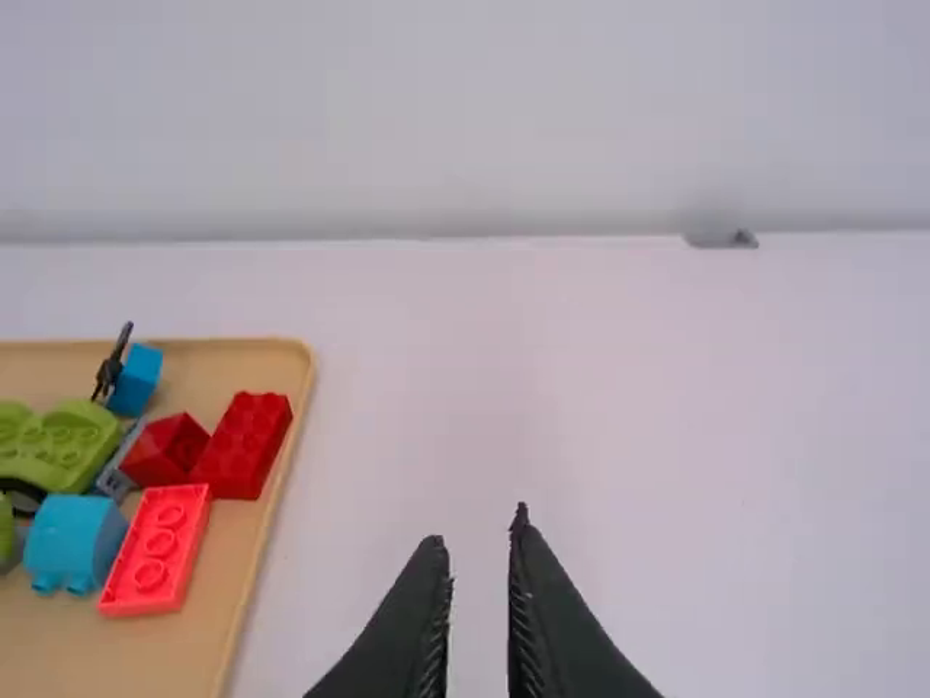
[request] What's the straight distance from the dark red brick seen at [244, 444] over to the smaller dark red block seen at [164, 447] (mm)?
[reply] 38 millimeters.
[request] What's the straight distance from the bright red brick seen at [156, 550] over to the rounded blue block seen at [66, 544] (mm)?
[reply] 36 millimeters.
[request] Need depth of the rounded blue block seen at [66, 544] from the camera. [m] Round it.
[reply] 0.25 meters.
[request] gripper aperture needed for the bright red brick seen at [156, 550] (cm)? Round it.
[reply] 4 centimeters.
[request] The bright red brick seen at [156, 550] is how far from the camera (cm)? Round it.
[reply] 26 centimeters.
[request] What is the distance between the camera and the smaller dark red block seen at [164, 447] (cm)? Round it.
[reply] 29 centimeters.
